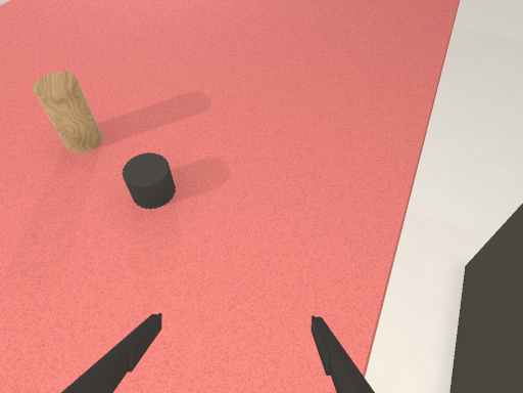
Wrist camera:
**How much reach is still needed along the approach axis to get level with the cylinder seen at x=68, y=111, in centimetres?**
about 17.6 cm

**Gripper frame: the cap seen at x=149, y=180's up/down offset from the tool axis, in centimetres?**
up: 6.3 cm

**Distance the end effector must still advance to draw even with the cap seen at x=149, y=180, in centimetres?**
about 15.0 cm

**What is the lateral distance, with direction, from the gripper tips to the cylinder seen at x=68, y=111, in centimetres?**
left: 16.2 cm

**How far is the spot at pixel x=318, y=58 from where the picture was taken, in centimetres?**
about 47.3 cm

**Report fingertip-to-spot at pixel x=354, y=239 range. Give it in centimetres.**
about 17.3 cm

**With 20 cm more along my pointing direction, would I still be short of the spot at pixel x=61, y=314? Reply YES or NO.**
NO

